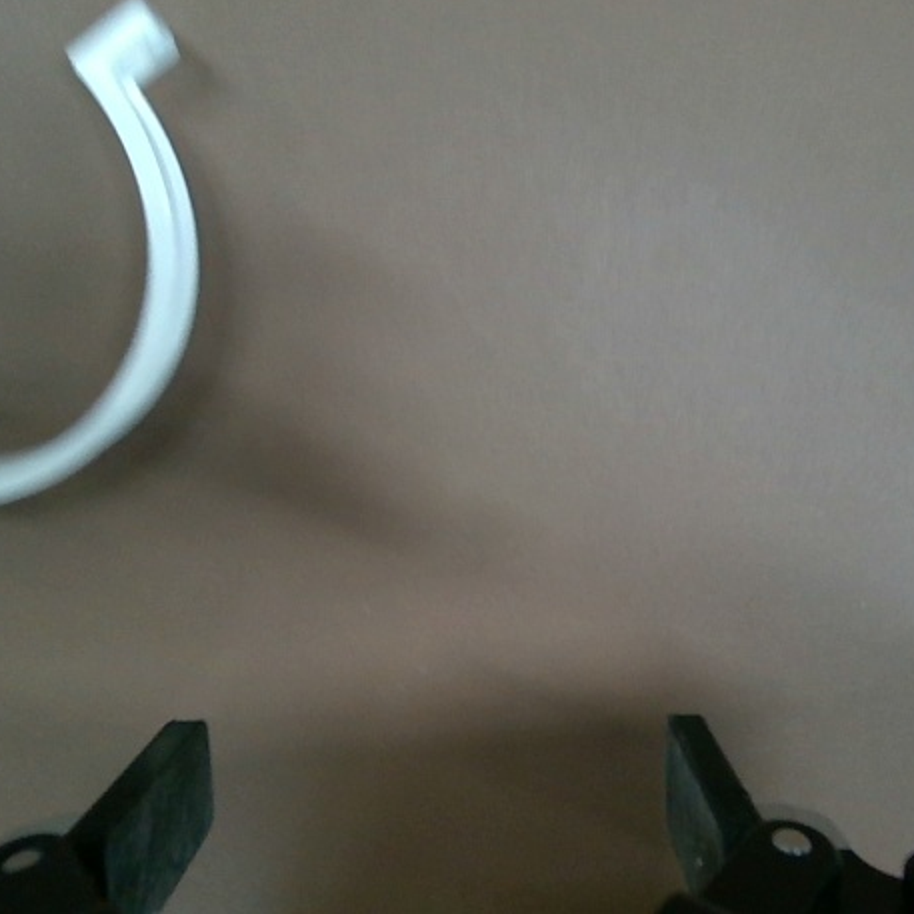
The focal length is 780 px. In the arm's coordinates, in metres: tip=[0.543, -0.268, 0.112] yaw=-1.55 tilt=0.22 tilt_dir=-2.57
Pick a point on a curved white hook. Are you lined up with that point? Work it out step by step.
Curved white hook: pixel (145, 315)
Going straight down, the gripper lands at: (421, 529)
Offset right in the picture ≈ -0.083 m
Offset up in the picture ≈ 0.080 m
Picture right, in the arm's axes = (cos(yaw), sin(yaw)) = (cos(-1.55), sin(-1.55)) = (0.021, -1.000)
Picture up, in the arm's axes = (-sin(yaw), cos(yaw)) = (1.000, 0.021)
Move = offset right × picture right + offset up × picture up = -0.083 × (0.021, -1.000) + 0.080 × (1.000, 0.021) = (0.078, 0.085) m
New position = tip + move = (0.543, -0.268) + (0.078, 0.085) = (0.621, -0.183) m
Distance to move = √(0.078² + 0.085²) = 0.115 m
Lined up (within 0.02 m)? 0.115 ≥ 0.02, so no
